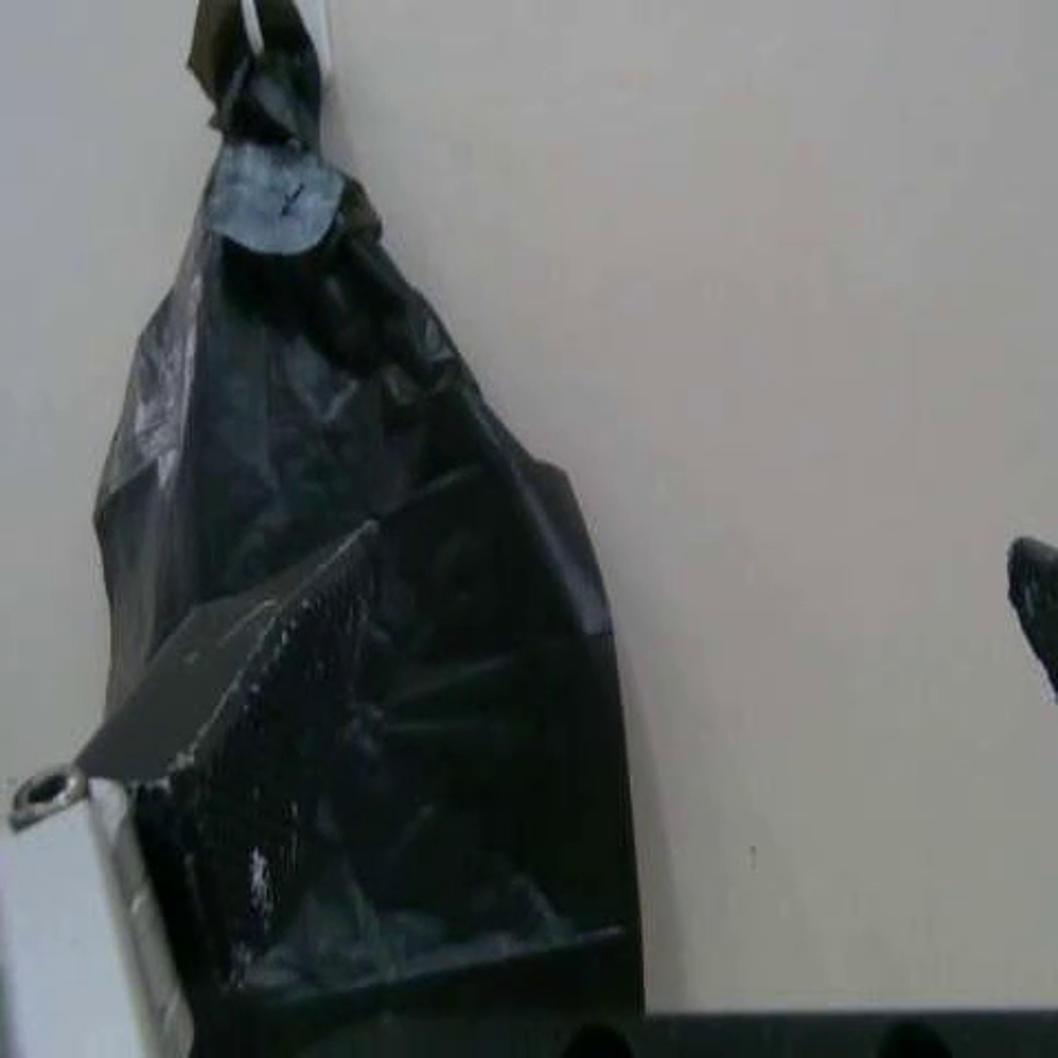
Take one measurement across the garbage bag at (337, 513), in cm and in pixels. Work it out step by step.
Physical span ~ 28.0 cm
Edges: (99, 541), (570, 487)
Span in pixels = sqrt((570 - 99)**2 + (541 - 487)**2) = 474 px
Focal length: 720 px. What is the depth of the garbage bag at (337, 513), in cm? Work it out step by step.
Depth = focal length * physical span / span in pixels = 720 * 28.0 / 474 = 42.5 cm
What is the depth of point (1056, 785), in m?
0.363
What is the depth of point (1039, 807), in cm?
36.5
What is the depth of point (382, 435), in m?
0.390
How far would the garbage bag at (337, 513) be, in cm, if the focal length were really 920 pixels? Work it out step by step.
Depth = focal length * physical span / span in pixels = 920 * 28.0 / 474 = 54.3 cm
